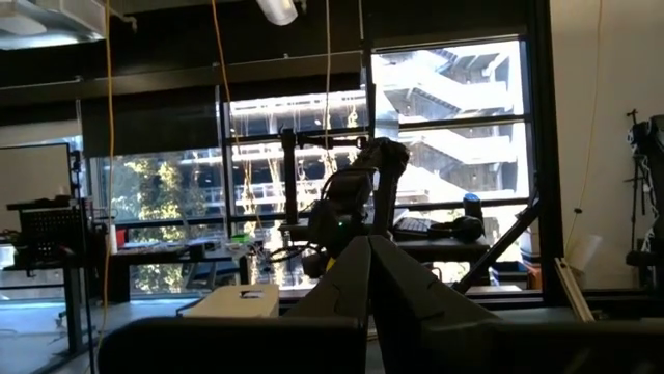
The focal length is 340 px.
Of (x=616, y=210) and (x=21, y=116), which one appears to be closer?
(x=616, y=210)

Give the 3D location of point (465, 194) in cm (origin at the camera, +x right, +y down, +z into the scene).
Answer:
(126.6, 4.1, 325.9)

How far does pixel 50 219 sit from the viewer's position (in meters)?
2.19

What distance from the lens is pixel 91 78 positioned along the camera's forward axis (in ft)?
11.00

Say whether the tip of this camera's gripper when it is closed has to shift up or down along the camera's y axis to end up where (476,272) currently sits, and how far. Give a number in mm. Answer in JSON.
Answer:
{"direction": "down", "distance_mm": 163}

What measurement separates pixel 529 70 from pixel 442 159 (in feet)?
8.75

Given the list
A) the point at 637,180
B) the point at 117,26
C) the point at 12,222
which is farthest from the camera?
the point at 117,26

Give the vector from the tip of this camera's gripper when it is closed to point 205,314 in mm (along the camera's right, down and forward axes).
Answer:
(-248, 209, 507)

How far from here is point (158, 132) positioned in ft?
11.25

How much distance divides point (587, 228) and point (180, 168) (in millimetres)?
3926

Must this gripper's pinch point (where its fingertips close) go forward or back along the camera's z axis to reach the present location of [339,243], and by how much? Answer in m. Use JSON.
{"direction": "forward", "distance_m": 0.476}

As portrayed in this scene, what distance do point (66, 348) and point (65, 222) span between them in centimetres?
134.0

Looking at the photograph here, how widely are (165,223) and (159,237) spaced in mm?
151

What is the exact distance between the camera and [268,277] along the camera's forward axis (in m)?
2.54

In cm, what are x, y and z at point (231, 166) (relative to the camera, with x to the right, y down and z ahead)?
(-104.7, -24.1, 341.1)

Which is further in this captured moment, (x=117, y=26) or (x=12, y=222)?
(x=117, y=26)

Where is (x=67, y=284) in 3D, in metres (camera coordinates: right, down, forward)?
(-2.124, 0.744, 2.642)

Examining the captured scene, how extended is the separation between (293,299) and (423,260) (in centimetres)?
53.4

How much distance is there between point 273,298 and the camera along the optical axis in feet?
2.32

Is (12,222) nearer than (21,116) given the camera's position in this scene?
Yes

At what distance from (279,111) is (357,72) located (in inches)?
33.70

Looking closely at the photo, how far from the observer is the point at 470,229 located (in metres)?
1.23

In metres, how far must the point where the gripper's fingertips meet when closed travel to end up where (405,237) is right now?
1.24

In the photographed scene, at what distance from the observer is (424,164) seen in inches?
131.82

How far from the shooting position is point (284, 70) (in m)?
3.25

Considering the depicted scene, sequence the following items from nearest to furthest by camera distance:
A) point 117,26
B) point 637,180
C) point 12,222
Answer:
point 12,222, point 637,180, point 117,26

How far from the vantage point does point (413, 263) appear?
0.08 m
